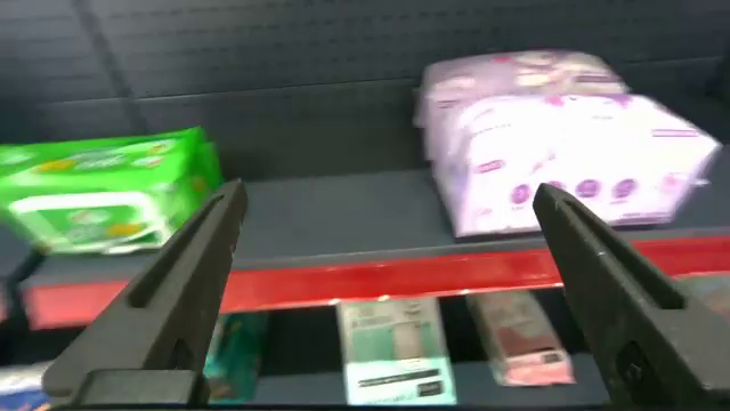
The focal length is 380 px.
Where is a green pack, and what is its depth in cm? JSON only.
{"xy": [108, 187], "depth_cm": 30.7}
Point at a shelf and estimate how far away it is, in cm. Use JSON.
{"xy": [331, 217], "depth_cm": 39.6}
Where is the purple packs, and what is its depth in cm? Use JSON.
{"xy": [560, 148], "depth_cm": 31.1}
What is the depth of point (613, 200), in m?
0.328
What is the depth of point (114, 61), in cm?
50.6
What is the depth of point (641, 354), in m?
0.079
